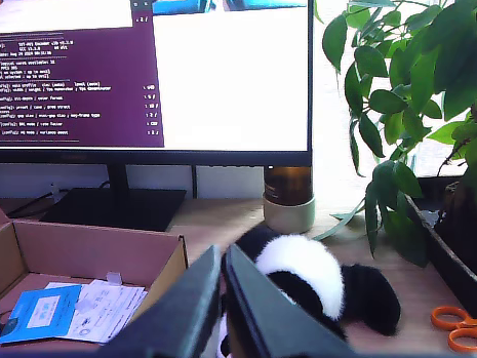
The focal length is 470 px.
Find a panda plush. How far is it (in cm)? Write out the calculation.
Position in the image: (334, 292)
Edges: (250, 231), (396, 328)
Apparent size = sqrt((396 - 250)^2 + (328 - 231)^2) = 175 px
Real size: about 16.3 cm
Distance from the camera = focal length * real size / apparent size = 470 * 16.3 / 175 = 43.8 cm
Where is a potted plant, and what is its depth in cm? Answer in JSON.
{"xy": [455, 62], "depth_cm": 40.4}
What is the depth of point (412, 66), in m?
0.445
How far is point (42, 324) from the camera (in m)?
0.446
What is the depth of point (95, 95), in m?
0.518
